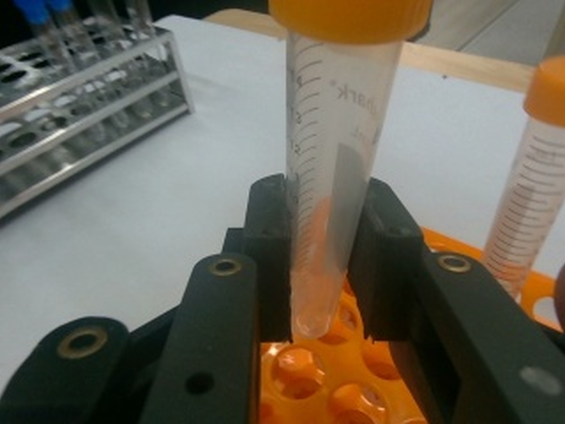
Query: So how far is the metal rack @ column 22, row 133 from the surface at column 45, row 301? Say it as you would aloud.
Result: Twelve centimetres.
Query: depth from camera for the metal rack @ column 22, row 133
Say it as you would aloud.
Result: Twenty-seven centimetres.
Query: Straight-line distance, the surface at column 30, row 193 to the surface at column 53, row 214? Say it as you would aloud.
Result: Two centimetres.
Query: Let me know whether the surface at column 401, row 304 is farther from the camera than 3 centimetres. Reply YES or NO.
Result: YES.
